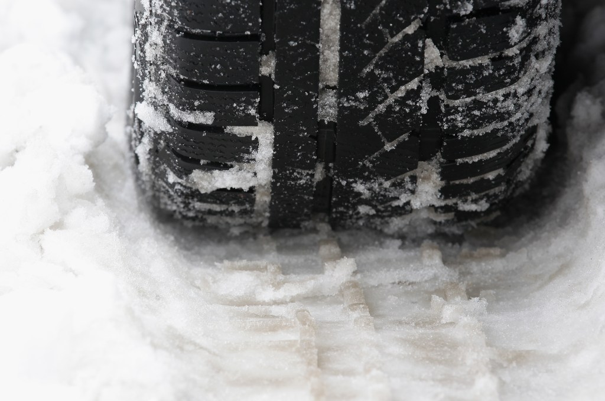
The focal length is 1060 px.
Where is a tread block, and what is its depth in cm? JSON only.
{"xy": [488, 110], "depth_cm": 49.7}
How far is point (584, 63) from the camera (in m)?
0.62
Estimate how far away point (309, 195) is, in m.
0.53
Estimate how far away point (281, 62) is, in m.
0.48
